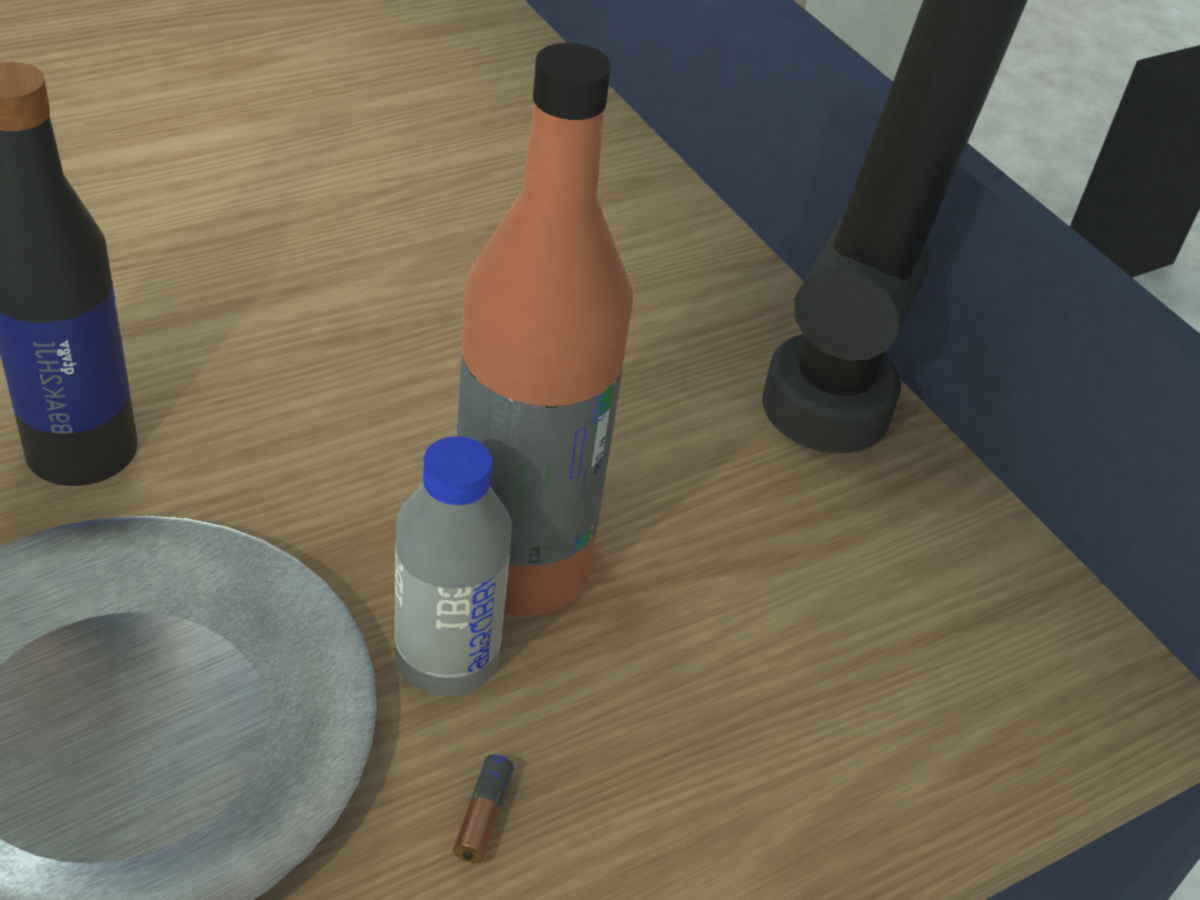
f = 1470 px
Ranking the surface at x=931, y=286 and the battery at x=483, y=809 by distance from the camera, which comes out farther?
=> The surface at x=931, y=286
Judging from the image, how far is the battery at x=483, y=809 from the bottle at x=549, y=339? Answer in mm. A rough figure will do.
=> 215 mm
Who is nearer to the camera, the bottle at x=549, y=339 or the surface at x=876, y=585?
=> The bottle at x=549, y=339
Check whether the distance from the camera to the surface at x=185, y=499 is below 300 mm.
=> No
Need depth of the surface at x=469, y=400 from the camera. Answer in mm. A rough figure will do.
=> 681 mm
